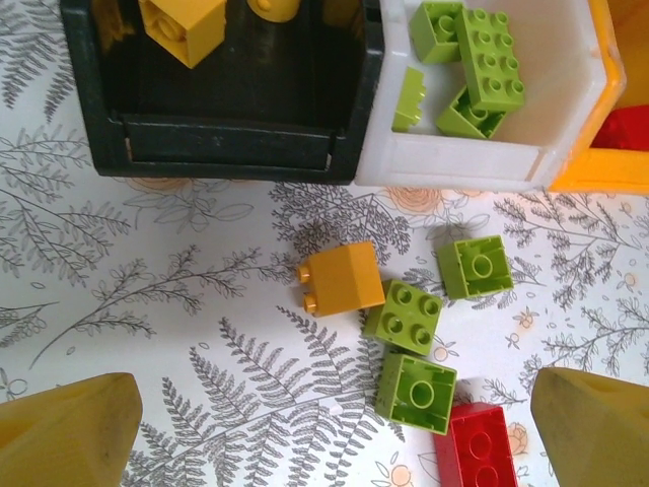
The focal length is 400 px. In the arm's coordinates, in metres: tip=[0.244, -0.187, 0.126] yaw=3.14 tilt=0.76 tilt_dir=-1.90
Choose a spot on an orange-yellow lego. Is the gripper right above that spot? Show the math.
Orange-yellow lego: at (343, 278)
Going straight down, the gripper lands at: (268, 369)
Error right in the picture ≈ 0.031 m
Error up in the picture ≈ 0.042 m
Picture right, in the arm's axes = (cos(yaw), sin(yaw)) = (cos(3.14), sin(3.14)) = (-1.000, 0.002)
Picture up, in the arm's axes = (-sin(yaw), cos(yaw)) = (-0.002, -1.000)
Move = error right × picture right + error up × picture up = 0.031 × (-1.000, 0.002) + 0.042 × (-0.002, -1.000) = (-0.031, -0.042) m
Goal = tip + move = (0.244, -0.187) + (-0.031, -0.042) = (0.213, -0.229) m
Length of the move = √((-0.031)² + (-0.042)²) = 0.052 m
Lined up (within 0.02 m)? 0.052 ≥ 0.02, so no
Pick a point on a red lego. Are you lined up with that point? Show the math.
Red lego: at (474, 454)
Going straight down, the gripper lands at: (268, 369)
Error right in the picture ≈ 0.100 m
Error up in the picture ≈ -0.043 m
Picture right, in the arm's axes = (cos(yaw), sin(yaw)) = (cos(3.14), sin(3.14)) = (-1.000, 0.002)
Picture up, in the arm's axes = (-sin(yaw), cos(yaw)) = (-0.002, -1.000)
Move = error right × picture right + error up × picture up = 0.100 × (-1.000, 0.002) + (-0.043) × (-0.002, -1.000) = (-0.100, 0.043) m
Goal = tip + move = (0.244, -0.187) + (-0.100, 0.043) = (0.144, -0.144) m
Length of the move = √((-0.100)² + 0.043²) = 0.109 m
Lined up (within 0.02 m)? 0.109 ≥ 0.02, so no
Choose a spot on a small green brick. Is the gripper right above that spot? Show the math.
Small green brick: at (416, 386)
Going straight down, the gripper lands at: (268, 369)
Error right in the picture ≈ 0.073 m
Error up in the picture ≈ -0.010 m
Picture right, in the arm's axes = (cos(yaw), sin(yaw)) = (cos(3.14), sin(3.14)) = (-1.000, 0.002)
Picture up, in the arm's axes = (-sin(yaw), cos(yaw)) = (-0.002, -1.000)
Move = error right × picture right + error up × picture up = 0.073 × (-1.000, 0.002) + (-0.010) × (-0.002, -1.000) = (-0.073, 0.010) m
Goal = tip + move = (0.244, -0.187) + (-0.073, 0.010) = (0.171, -0.177) m
Length of the move = √((-0.073)² + 0.010²) = 0.074 m
Lined up (within 0.02 m)? 0.074 ≥ 0.02, so no
